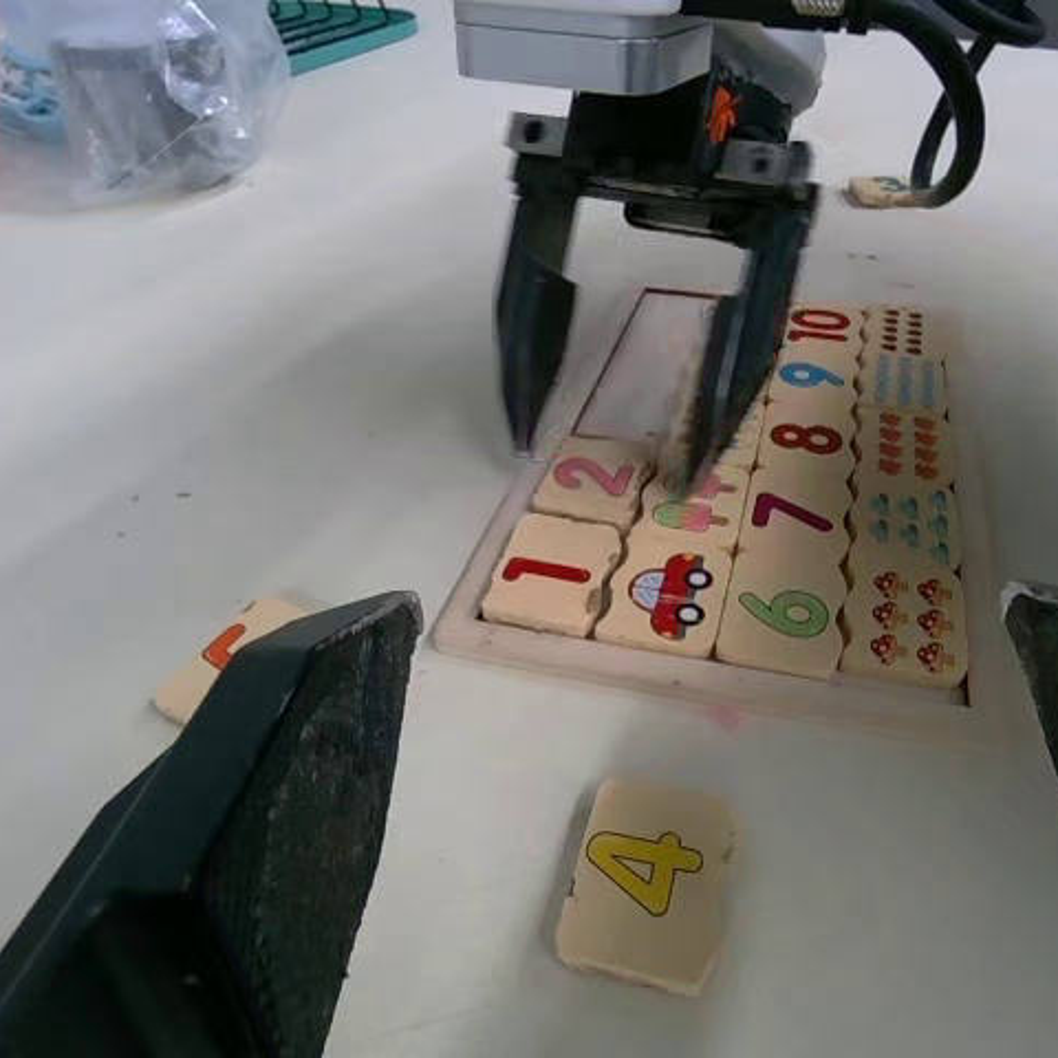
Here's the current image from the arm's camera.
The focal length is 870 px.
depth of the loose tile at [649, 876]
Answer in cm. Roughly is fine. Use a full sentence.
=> Measured from the camera, the loose tile at [649, 876] is 15 centimetres away.
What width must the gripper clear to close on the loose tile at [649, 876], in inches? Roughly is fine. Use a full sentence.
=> The loose tile at [649, 876] is roughly 1 inch across.
